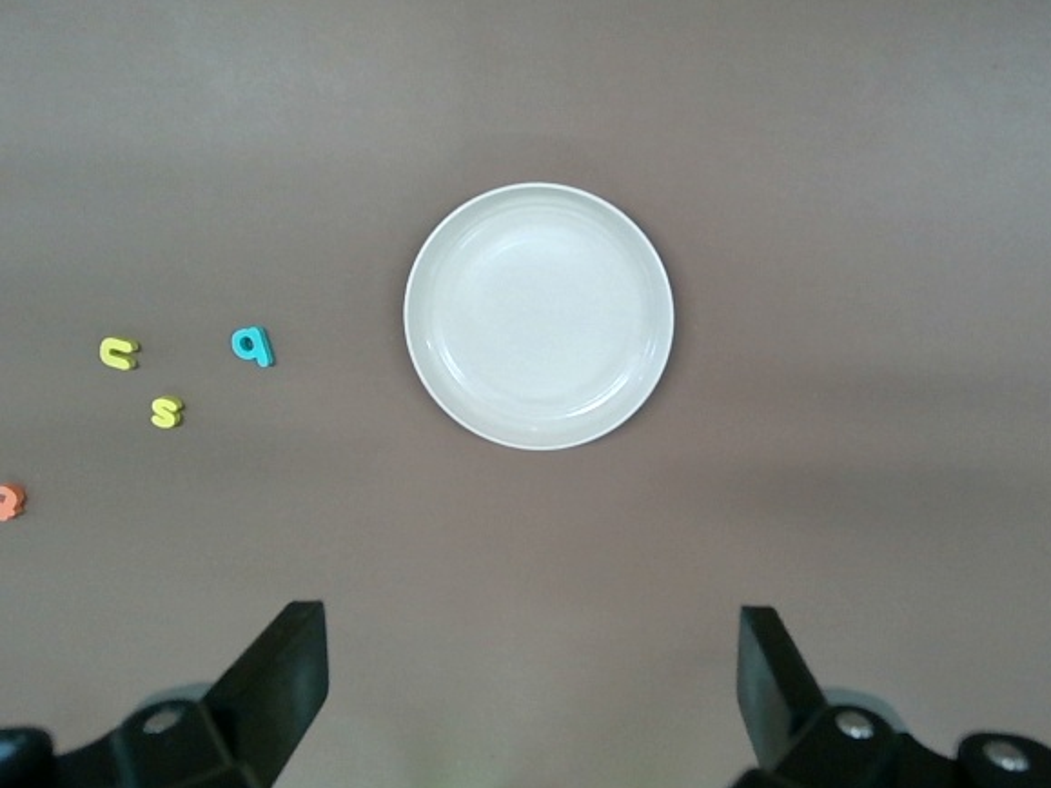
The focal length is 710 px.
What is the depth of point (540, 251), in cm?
52.5
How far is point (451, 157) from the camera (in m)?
0.516
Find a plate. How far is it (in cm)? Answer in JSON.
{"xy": [538, 304], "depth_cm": 53.4}
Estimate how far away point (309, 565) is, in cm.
59.5
